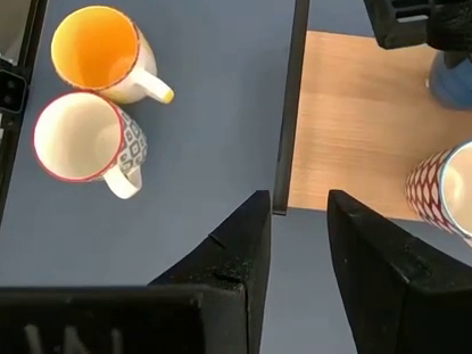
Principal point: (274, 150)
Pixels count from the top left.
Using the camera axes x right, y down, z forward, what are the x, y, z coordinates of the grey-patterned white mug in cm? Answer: (-19.7, -0.4, 39.6)
